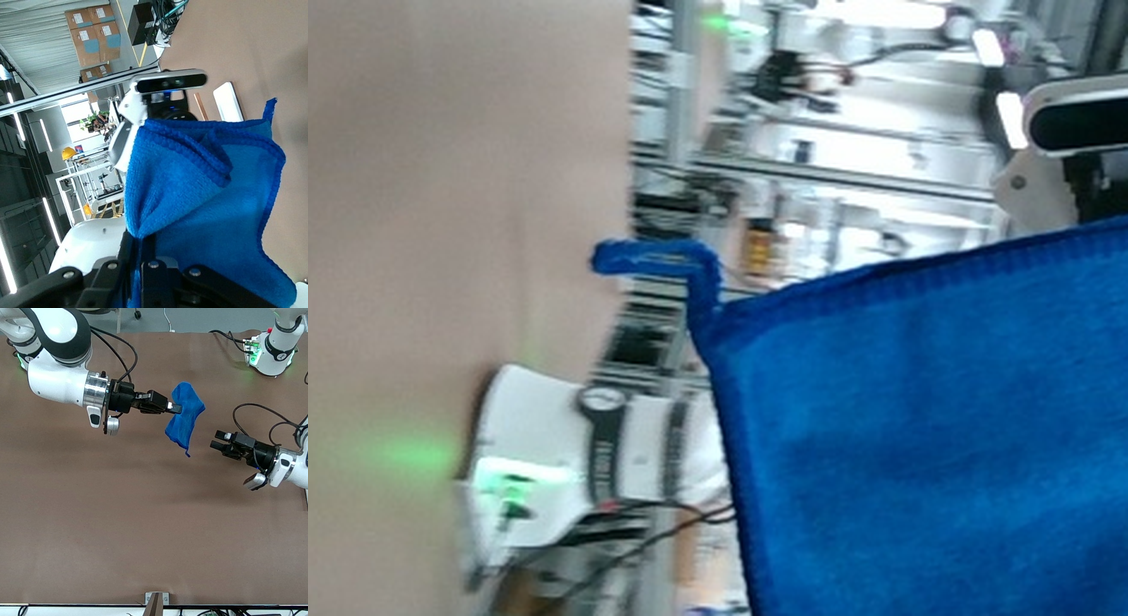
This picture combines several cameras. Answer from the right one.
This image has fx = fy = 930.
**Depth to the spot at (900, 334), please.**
The spot at (900, 334) has a depth from the camera of 202 mm.

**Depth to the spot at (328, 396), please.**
The spot at (328, 396) has a depth from the camera of 682 mm.

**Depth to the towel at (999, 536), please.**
The towel at (999, 536) has a depth from the camera of 199 mm.

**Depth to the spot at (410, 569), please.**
The spot at (410, 569) has a depth from the camera of 855 mm.

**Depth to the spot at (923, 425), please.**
The spot at (923, 425) has a depth from the camera of 200 mm.

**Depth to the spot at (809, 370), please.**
The spot at (809, 370) has a depth from the camera of 200 mm.

